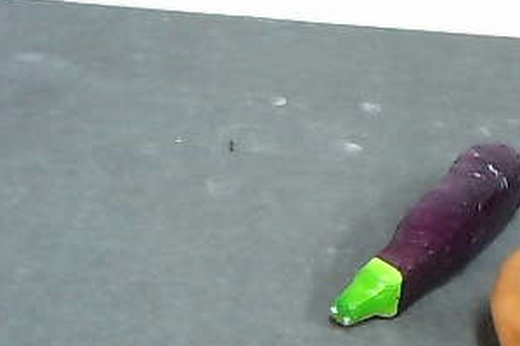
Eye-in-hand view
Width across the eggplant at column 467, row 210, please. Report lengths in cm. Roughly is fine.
About 4 cm.
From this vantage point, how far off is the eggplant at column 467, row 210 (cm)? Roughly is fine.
Close to 37 cm.
